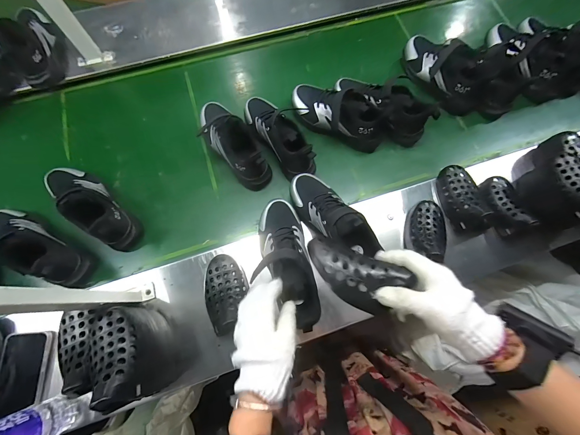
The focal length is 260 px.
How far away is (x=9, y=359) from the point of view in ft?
1.616

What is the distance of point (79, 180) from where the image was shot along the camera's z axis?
55.6cm

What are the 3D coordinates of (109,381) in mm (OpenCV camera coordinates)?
(-240, 218, 340)

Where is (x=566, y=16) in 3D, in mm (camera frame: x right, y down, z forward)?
(995, -726, 921)

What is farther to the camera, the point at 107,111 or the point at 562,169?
the point at 107,111

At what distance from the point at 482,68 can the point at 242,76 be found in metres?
0.627

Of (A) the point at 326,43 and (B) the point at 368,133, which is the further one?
(A) the point at 326,43

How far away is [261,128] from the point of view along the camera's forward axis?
0.599m

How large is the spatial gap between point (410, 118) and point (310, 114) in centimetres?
23.4

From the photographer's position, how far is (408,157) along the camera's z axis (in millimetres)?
706

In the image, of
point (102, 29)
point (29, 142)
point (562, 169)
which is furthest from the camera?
point (102, 29)

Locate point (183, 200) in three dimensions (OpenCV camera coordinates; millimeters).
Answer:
(-260, -41, 623)

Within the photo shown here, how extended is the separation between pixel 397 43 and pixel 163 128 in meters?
0.729

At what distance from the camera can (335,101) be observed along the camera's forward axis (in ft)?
1.899

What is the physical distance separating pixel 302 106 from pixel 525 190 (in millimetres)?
551

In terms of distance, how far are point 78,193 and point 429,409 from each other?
0.722m

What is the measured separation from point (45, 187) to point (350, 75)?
0.814 meters

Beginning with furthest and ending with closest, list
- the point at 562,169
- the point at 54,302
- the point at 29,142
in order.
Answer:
the point at 29,142 → the point at 562,169 → the point at 54,302

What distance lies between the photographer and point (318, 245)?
372mm

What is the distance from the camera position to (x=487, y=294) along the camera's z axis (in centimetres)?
72.0

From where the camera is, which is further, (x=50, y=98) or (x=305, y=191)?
(x=50, y=98)

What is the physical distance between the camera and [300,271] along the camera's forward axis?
442 mm

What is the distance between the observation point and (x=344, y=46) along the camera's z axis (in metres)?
0.771
